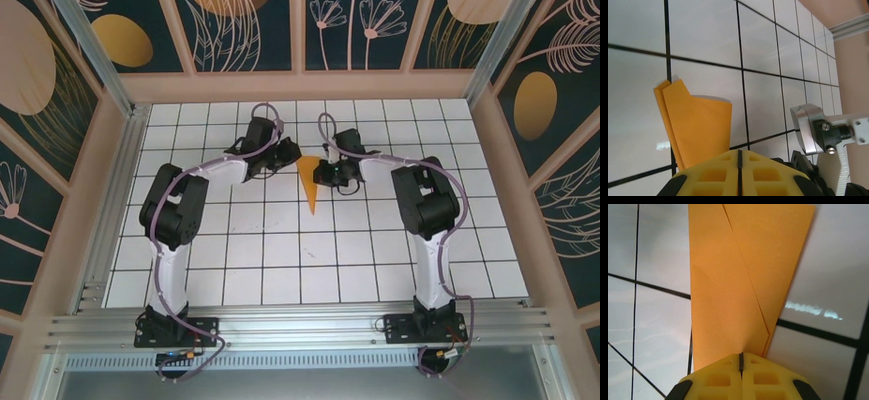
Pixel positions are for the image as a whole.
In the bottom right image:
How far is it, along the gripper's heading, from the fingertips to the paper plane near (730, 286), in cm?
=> 2.1 centimetres
